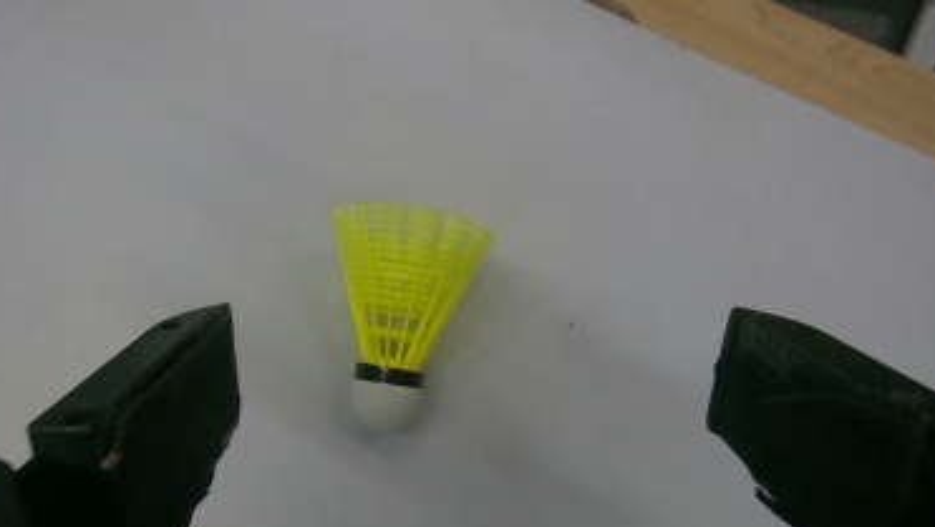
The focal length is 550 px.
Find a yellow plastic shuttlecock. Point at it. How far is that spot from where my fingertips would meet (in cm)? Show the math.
Where the fingertips would meet: pixel (460, 334), depth: about 11.2 cm
Yellow plastic shuttlecock: pixel (412, 248), depth: about 19.3 cm
Ahead = object depth - fingertip depth = 19.3 - 11.2 = 8.1 cm
Right of the fingertips: about -1.1 cm
Down from the fingertips: about -2.5 cm
Total distance = sqrt(ahead^2 + right^2 + down^2) = sqrt(8.1^2 + (-1.1)^2 + (-2.5)^2) = 8.5 cm
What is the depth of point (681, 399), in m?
0.233
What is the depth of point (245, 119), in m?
0.269
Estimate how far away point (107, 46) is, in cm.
27.8
